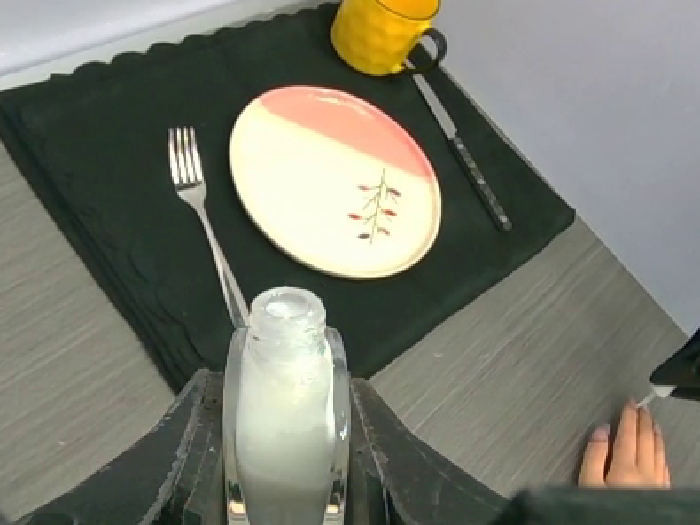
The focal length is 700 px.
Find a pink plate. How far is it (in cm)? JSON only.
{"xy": [339, 187], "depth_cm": 63.5}
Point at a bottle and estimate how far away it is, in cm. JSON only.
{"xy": [287, 376], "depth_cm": 11.0}
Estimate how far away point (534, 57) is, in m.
0.766
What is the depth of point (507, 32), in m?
0.775
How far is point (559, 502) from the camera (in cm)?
3.5
